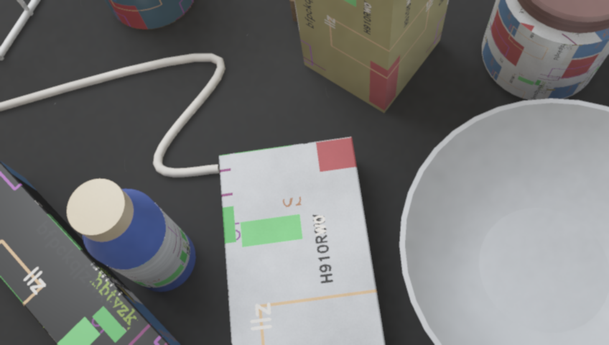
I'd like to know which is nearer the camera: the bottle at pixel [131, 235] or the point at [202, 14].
The bottle at pixel [131, 235].
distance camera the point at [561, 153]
39.2 cm.
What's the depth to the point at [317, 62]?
44.2 cm.
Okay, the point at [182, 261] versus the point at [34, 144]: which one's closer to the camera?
The point at [182, 261].
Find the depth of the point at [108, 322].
36.3 cm.
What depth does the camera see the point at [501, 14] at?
38.7 cm.
